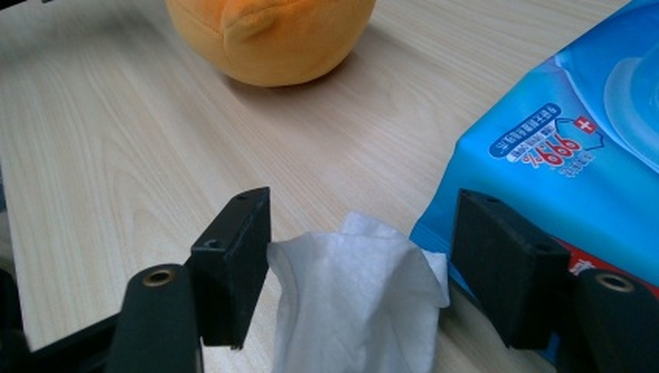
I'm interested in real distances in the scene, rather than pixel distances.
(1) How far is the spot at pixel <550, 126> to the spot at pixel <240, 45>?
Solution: 0.162 m
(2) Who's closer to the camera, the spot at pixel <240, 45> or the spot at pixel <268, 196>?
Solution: the spot at pixel <268, 196>
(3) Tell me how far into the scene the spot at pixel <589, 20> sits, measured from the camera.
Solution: 0.249 m
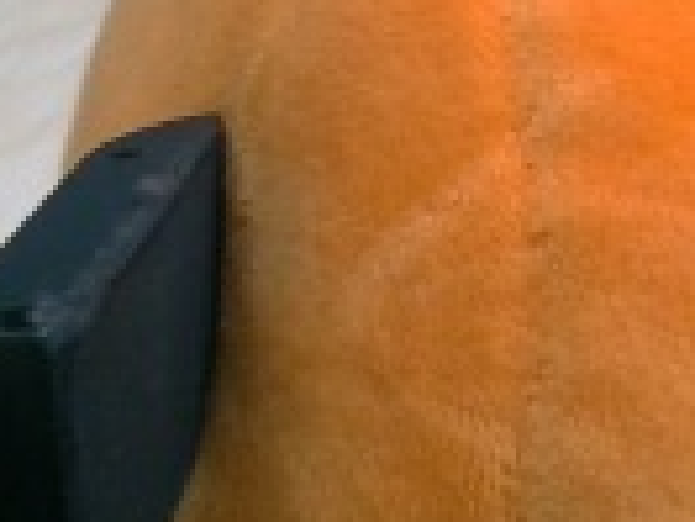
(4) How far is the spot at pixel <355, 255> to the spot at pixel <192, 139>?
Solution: 0.017 m
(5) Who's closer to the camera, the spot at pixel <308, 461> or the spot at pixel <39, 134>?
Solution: the spot at pixel <308, 461>
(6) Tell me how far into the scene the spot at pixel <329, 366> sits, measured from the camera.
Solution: 0.078 m
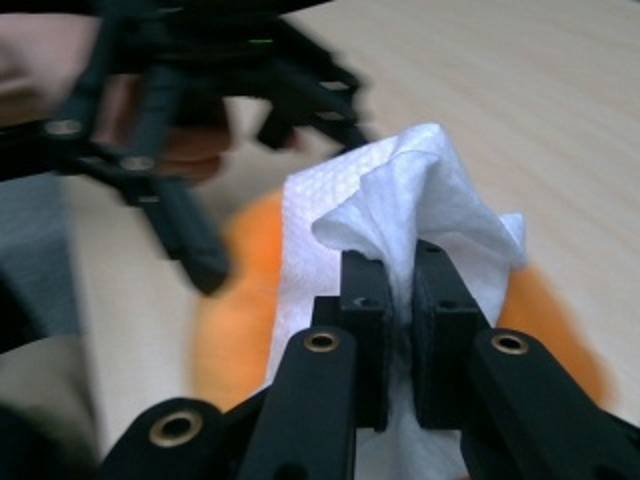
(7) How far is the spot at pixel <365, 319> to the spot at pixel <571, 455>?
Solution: 0.036 m
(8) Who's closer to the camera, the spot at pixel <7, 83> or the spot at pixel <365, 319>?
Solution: the spot at pixel <365, 319>
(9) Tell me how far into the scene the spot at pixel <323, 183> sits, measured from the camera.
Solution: 0.115 m
